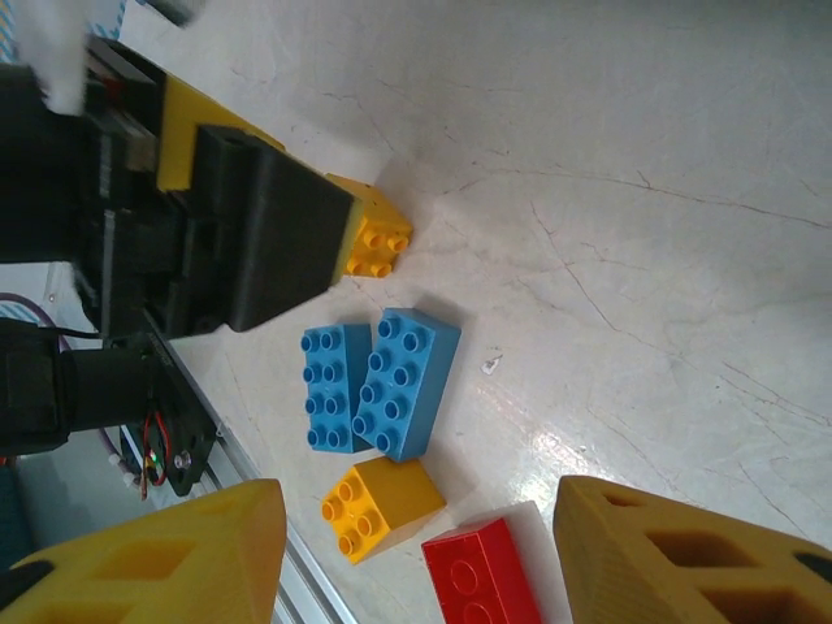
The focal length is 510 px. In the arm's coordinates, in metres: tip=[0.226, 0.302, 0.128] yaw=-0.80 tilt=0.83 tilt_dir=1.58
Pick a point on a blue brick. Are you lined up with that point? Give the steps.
Blue brick: at (336, 350)
Spot straight below the gripper: (621, 427)
Gap right in the image ≈ -0.132 m
Gap up in the image ≈ 0.029 m
Image right, in the arm's axes = (cos(yaw), sin(yaw)) = (cos(-0.80), sin(-0.80)) = (0.697, -0.717)
Image up, in the arm's axes = (-sin(yaw), cos(yaw)) = (0.717, 0.697)
Move = gap right * image right + gap up * image up = -0.132 * (0.697, -0.717) + 0.029 * (0.717, 0.697) = (-0.071, 0.115) m
Goal = tip + move = (0.226, 0.302) + (-0.071, 0.115) = (0.155, 0.417) m
Length of the move = sqrt((-0.071)^2 + 0.115^2) = 0.135 m
Lined up (within 0.02 m)? 0.135 >= 0.02, so no
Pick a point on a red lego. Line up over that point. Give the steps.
Red lego: at (475, 566)
Spot straight below the gripper: (621, 427)
Gap right in the image ≈ -0.052 m
Gap up in the image ≈ -0.056 m
Image right, in the arm's axes = (cos(yaw), sin(yaw)) = (cos(-0.80), sin(-0.80)) = (0.697, -0.717)
Image up, in the arm's axes = (-sin(yaw), cos(yaw)) = (0.717, 0.697)
Move = gap right * image right + gap up * image up = -0.052 * (0.697, -0.717) + (-0.056) * (0.717, 0.697) = (-0.076, -0.002) m
Goal = tip + move = (0.226, 0.302) + (-0.076, -0.002) = (0.150, 0.300) m
Length of the move = sqrt((-0.076)^2 + (-0.002)^2) = 0.076 m
Lined up before the move (within 0.02 m)? 0.076 >= 0.02, so no
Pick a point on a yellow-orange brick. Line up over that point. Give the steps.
Yellow-orange brick: at (385, 499)
Spot straight below the gripper: (621, 427)
Gap right in the image ≈ -0.089 m
Gap up in the image ≈ -0.035 m
Image right, in the arm's axes = (cos(yaw), sin(yaw)) = (cos(-0.80), sin(-0.80)) = (0.697, -0.717)
Image up, in the arm's axes = (-sin(yaw), cos(yaw)) = (0.717, 0.697)
Move = gap right * image right + gap up * image up = -0.089 * (0.697, -0.717) + (-0.035) * (0.717, 0.697) = (-0.087, 0.039) m
Goal = tip + move = (0.226, 0.302) + (-0.087, 0.039) = (0.139, 0.341) m
Length of the move = sqrt((-0.087)^2 + 0.039^2) = 0.095 m
Lined up before the move (within 0.02 m)? 0.095 >= 0.02, so no
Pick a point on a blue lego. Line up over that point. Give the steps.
Blue lego: at (411, 358)
Spot straight below the gripper: (621, 427)
Gap right in the image ≈ -0.082 m
Gap up in the image ≈ 0.026 m
Image right, in the arm's axes = (cos(yaw), sin(yaw)) = (cos(-0.80), sin(-0.80)) = (0.697, -0.717)
Image up, in the arm's axes = (-sin(yaw), cos(yaw)) = (0.717, 0.697)
Move = gap right * image right + gap up * image up = -0.082 * (0.697, -0.717) + 0.026 * (0.717, 0.697) = (-0.039, 0.077) m
Goal = tip + move = (0.226, 0.302) + (-0.039, 0.077) = (0.187, 0.379) m
Length of the move = sqrt((-0.039)^2 + 0.077^2) = 0.086 m
Lined up before the move (within 0.02 m)? 0.086 >= 0.02, so no
